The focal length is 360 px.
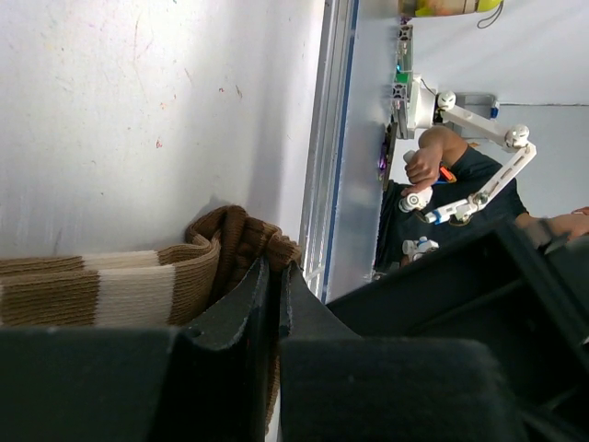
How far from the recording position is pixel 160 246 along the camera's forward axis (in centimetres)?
11.9

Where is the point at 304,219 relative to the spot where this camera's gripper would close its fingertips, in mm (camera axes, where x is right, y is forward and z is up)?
(14, 120, 20)

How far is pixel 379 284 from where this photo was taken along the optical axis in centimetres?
14.3

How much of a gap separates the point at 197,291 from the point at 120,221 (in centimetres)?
3.3

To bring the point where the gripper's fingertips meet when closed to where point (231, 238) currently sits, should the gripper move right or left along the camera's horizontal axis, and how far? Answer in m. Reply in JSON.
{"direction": "left", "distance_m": 0.018}

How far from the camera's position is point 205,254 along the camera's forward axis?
12.3 centimetres

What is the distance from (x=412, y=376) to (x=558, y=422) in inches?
4.93

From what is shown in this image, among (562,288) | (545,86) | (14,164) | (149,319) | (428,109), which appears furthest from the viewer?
(545,86)

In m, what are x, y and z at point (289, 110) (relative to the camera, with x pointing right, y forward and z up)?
(-0.002, 0.215, 0.067)

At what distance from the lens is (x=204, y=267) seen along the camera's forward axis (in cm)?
11.9

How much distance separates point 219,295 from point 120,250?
0.141ft

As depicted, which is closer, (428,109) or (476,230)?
(476,230)

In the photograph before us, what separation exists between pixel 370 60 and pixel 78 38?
1.382ft

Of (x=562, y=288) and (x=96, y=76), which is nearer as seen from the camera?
(x=96, y=76)

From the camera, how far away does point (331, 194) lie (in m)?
0.331

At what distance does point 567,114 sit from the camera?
210.2 centimetres

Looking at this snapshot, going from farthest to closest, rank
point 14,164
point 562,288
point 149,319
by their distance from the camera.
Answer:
point 562,288, point 149,319, point 14,164

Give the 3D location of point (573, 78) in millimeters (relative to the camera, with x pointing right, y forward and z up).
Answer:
(1383, 1756, 713)

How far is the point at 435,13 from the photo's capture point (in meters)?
0.657

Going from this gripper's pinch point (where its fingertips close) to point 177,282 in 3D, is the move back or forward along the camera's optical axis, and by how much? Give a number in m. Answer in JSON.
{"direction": "back", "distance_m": 0.042}

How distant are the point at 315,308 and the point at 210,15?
110mm

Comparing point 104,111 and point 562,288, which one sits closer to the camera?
point 104,111

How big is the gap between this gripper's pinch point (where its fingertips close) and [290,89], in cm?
11.5

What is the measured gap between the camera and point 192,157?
13.0 cm

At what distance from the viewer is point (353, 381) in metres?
0.031

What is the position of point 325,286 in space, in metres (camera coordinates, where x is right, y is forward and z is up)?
(0.030, 0.341, -0.060)

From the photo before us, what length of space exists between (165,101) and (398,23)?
0.728 m
